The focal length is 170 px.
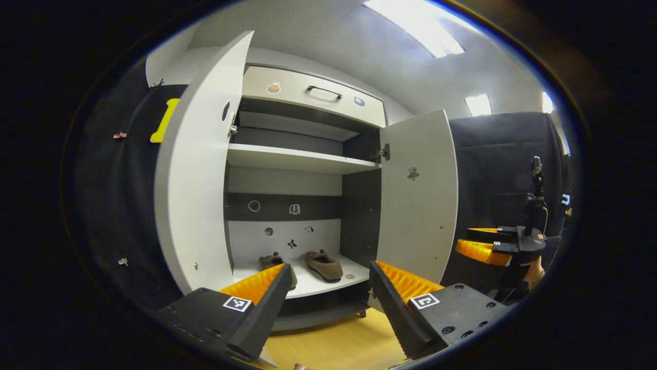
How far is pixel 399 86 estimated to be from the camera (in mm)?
1727

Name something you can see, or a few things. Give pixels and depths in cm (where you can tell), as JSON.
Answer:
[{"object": "bottom shelf", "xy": [323, 282], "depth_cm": 46.6}, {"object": "wood floor", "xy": [339, 344]}, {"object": "cabinet", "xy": [303, 97], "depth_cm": 41.2}]

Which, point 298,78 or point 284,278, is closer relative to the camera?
point 284,278

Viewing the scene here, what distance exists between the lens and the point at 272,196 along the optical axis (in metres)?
0.62

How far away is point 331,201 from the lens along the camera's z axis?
732 millimetres

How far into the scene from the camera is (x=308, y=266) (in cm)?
58.6

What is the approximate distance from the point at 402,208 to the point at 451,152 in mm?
233

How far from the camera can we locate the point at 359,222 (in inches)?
25.08

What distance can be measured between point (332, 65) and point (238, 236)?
220.9cm

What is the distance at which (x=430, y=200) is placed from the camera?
0.37 metres

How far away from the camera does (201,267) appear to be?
123 mm

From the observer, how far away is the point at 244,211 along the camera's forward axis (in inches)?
22.13

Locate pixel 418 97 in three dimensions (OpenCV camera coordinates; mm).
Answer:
(1358, -1552, 1858)

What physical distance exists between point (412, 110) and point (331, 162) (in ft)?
8.79

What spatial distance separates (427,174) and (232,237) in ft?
2.29

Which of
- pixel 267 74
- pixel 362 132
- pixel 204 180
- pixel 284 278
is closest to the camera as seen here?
pixel 284 278

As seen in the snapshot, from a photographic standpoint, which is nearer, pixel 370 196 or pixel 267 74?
pixel 267 74

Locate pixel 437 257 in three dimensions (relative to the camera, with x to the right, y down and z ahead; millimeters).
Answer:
(283, 204, 321)
